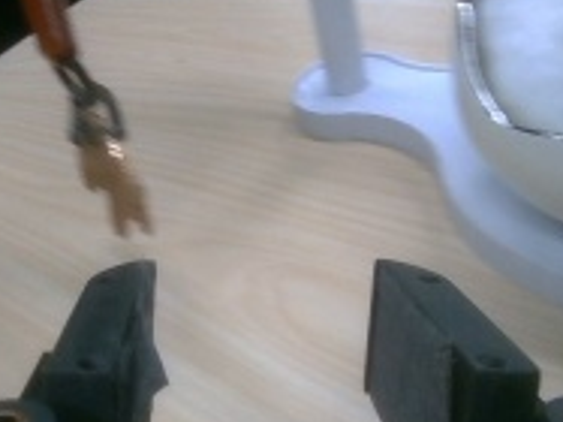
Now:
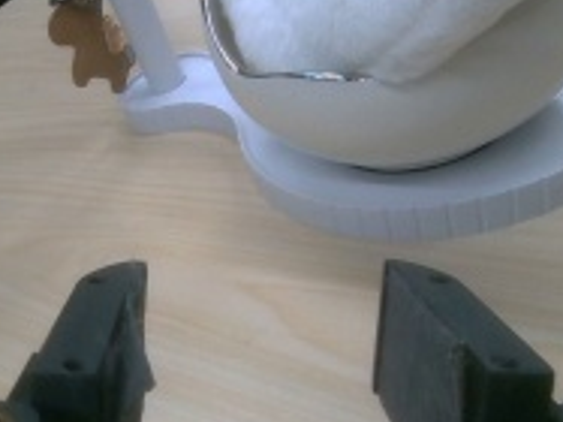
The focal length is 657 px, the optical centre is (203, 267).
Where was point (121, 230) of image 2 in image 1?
[293, 248]
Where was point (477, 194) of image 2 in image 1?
out of view
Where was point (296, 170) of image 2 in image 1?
[515, 222]
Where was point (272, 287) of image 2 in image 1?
hidden
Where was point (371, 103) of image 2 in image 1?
out of view
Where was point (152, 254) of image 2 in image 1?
[330, 284]
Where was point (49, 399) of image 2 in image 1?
on the gripper
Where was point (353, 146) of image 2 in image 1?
out of view
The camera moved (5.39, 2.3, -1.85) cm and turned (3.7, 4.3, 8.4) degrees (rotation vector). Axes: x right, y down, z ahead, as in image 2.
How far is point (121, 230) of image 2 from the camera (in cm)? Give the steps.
Same point in image 1: (293, 248)
Lens distortion: small
Corrected for the turn = (293, 248) rotated by (-3.7, -4.3, -8.4) degrees = (243, 281)
Disparity in x = 243 − 121 = 122 px
Pixels from centre = 243 − 203 = 40 px
Depth = (focal length × move right − pixels from centre × move ahead) ÷ disparity = (657 × 5.39 − 40 × (-1.85)) ÷ 122 = (3541.23 − (-74)) ÷ 122 = 3615.23 ÷ 122 = 29.6 cm
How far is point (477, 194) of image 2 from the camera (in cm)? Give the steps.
Same point in image 1: out of view, so can't triangulate
Depth by eye ≈ 21.6 cm
